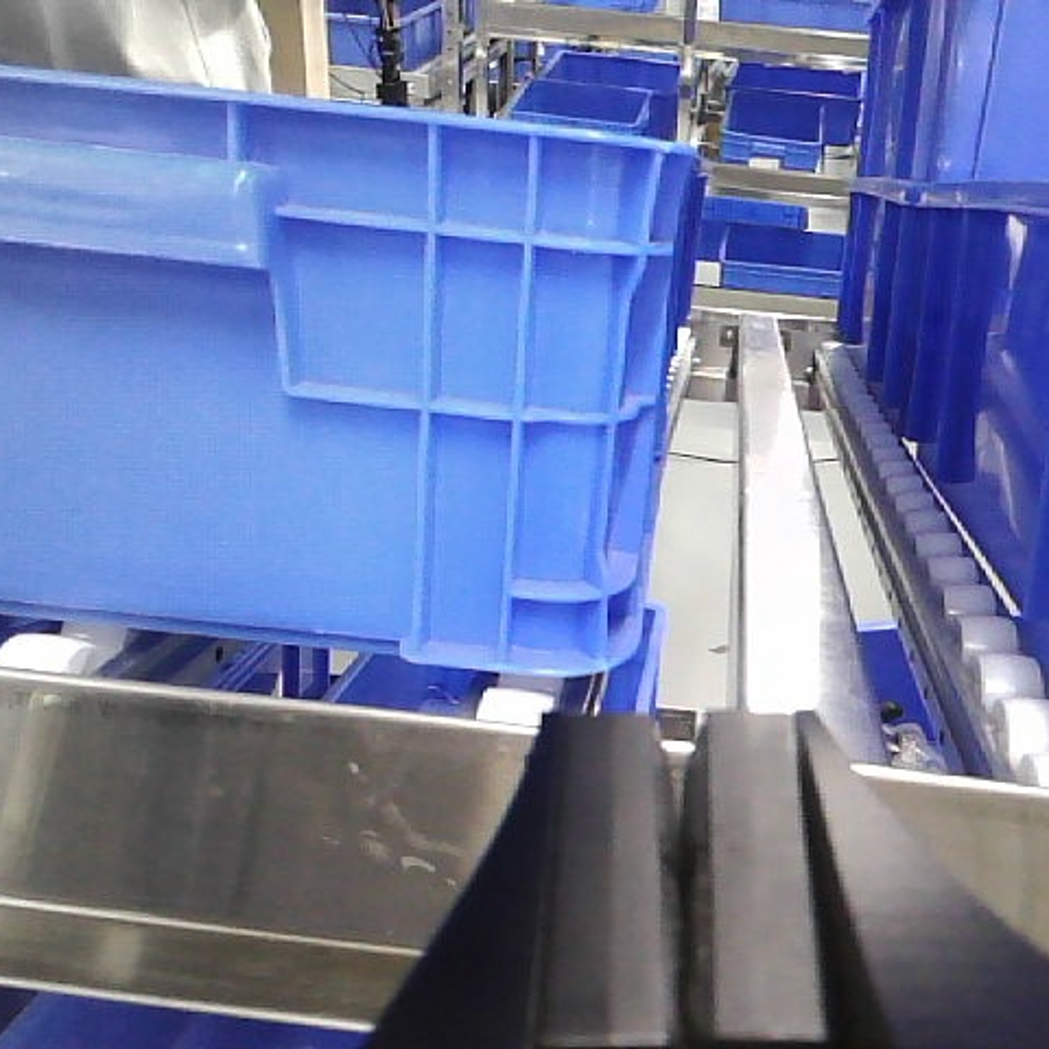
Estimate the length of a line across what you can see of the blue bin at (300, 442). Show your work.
Real size ≈ 16.1 cm
Edge pixels: (280, 638), (336, 106)
Apparent size = sqrt((336 - 280)^2 + (638 - 106)^2) = 535 px
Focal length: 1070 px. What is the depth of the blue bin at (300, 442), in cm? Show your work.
Depth = focal length * real size / apparent size = 1070 * 16.1 / 535 = 32.2 cm
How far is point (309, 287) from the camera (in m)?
0.293
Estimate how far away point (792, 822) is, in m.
0.092
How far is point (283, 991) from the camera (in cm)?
29.2
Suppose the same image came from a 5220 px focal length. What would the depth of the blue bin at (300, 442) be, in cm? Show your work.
Depth = focal length * real size / apparent size = 5220 * 16.1 / 535 = 157.1 cm
